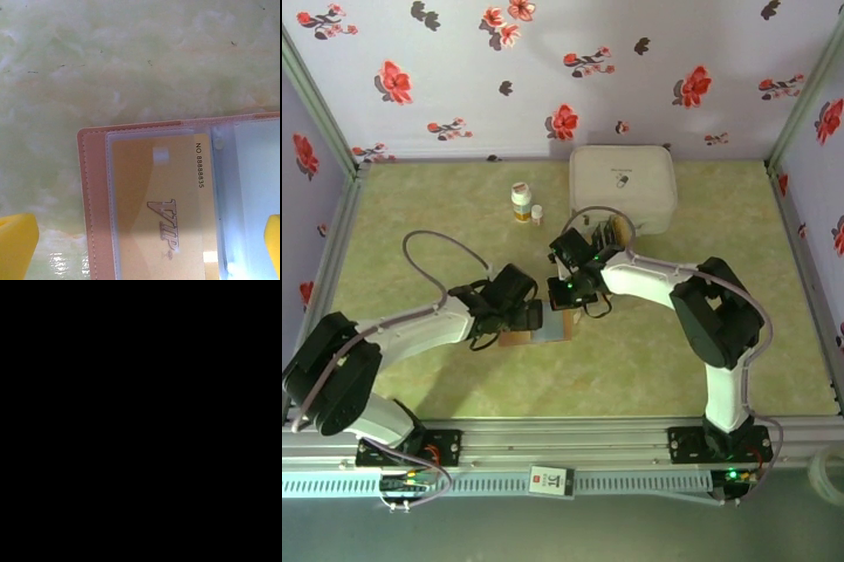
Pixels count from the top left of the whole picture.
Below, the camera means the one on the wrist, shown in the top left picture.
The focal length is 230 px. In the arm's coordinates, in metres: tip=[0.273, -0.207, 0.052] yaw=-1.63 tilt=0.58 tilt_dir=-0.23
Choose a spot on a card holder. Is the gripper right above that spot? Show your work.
Card holder: at (93, 193)
Where the gripper would land: (144, 197)
Gap right in the picture ≈ -0.029 m
Gap up in the picture ≈ 0.001 m
Picture right, in the arm's axes = (cos(yaw), sin(yaw)) = (cos(-1.63), sin(-1.63)) = (-0.059, -0.998)
Picture up, in the arm's axes = (-sin(yaw), cos(yaw)) = (0.998, -0.059)
Move = gap right · picture right + gap up · picture up = -0.029 · (-0.059, -0.998) + 0.001 · (0.998, -0.059) = (0.003, 0.029) m
New position = tip + move = (0.273, -0.207) + (0.003, 0.029) = (0.276, -0.178) m
Distance to move = √(0.003² + 0.029²) = 0.029 m
Lined up (within 0.02 m)? 0.029 ≥ 0.02, so no
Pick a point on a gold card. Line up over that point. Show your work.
Gold card: at (160, 216)
Where the gripper would land: (144, 197)
Gap right in the picture ≈ 0.009 m
Gap up in the picture ≈ -0.012 m
Picture right, in the arm's axes = (cos(yaw), sin(yaw)) = (cos(-1.63), sin(-1.63)) = (-0.059, -0.998)
Picture up, in the arm's axes = (-sin(yaw), cos(yaw)) = (0.998, -0.059)
Move = gap right · picture right + gap up · picture up = 0.009 · (-0.059, -0.998) + (-0.012) · (0.998, -0.059) = (-0.013, -0.008) m
New position = tip + move = (0.273, -0.207) + (-0.013, -0.008) = (0.260, -0.215) m
Distance to move = √((-0.013)² + (-0.008)²) = 0.015 m
Already lined up (within 0.02 m)? 0.015 < 0.02, so yes
